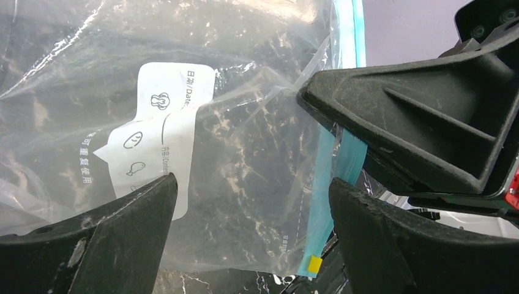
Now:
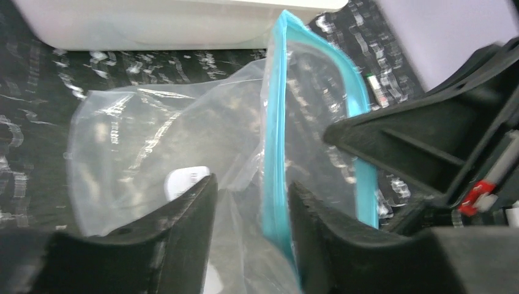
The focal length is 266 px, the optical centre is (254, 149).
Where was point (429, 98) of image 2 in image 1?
moved
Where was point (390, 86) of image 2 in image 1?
hidden
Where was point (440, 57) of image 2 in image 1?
hidden
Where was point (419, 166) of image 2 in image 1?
moved
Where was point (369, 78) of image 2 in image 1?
hidden
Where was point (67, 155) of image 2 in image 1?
out of view
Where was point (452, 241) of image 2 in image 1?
on the gripper
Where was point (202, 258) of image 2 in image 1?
on the gripper
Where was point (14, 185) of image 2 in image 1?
out of view
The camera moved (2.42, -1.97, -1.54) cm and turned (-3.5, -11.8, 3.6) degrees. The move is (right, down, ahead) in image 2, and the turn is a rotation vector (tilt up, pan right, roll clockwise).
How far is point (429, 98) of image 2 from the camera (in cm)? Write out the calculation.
In image 1: it moved, so can't triangulate
Estimated depth ≈ 15.7 cm
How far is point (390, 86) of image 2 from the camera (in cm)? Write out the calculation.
In image 1: hidden, so can't triangulate
Estimated depth ≈ 61.4 cm
